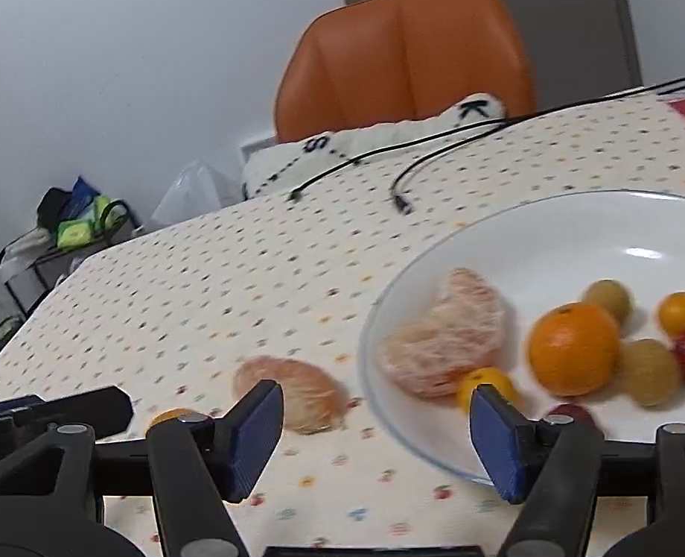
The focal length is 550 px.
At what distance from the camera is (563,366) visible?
21.4cm

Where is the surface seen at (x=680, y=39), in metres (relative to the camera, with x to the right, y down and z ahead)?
(0.899, -0.636, 1.188)

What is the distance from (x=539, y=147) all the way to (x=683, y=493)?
0.461 m

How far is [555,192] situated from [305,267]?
204 mm

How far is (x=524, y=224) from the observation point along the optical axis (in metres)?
0.311

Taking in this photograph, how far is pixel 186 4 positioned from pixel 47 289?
1.271 metres

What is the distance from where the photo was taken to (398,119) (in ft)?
3.106

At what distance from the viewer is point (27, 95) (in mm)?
1786

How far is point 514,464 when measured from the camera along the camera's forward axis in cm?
9.1

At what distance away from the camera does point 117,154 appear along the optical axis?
1.896m

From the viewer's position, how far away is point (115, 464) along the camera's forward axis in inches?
3.35

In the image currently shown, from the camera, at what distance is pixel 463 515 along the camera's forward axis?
0.204 m

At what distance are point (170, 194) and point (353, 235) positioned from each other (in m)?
1.377

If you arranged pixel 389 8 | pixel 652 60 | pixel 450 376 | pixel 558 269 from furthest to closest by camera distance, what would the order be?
pixel 652 60, pixel 389 8, pixel 558 269, pixel 450 376

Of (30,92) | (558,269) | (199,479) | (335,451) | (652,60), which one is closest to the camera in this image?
(199,479)

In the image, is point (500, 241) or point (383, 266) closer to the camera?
point (500, 241)

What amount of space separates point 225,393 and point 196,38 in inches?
64.43

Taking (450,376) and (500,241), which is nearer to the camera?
(450,376)

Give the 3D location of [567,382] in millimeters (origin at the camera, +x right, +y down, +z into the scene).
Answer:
(93, 44, 215)

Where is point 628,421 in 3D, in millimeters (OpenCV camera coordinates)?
(117, 60, 203)

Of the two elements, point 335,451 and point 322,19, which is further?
point 322,19

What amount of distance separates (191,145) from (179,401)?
5.474 feet

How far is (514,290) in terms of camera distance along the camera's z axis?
0.984 feet
